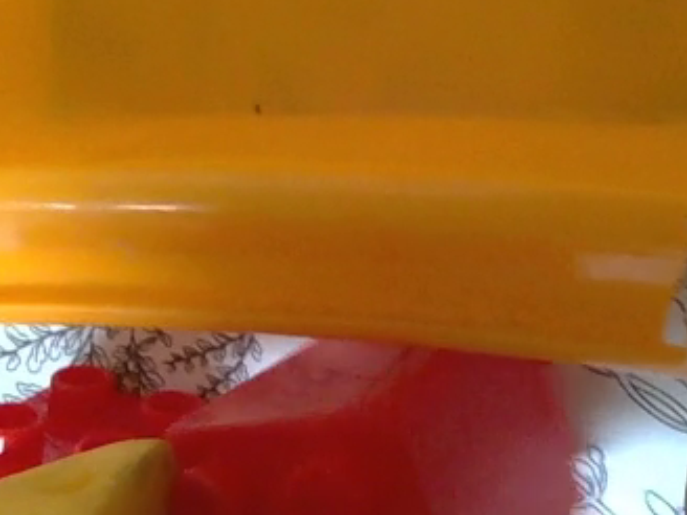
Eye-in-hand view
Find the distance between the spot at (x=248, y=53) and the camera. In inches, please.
About 4.7 inches

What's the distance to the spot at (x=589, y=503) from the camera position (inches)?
About 4.8 inches

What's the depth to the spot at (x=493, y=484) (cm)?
About 10.3 centimeters

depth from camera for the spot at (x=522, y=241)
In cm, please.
About 7.5 centimeters

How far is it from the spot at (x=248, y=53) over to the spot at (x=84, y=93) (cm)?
About 2.8 centimeters

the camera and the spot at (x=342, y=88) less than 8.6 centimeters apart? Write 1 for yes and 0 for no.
0

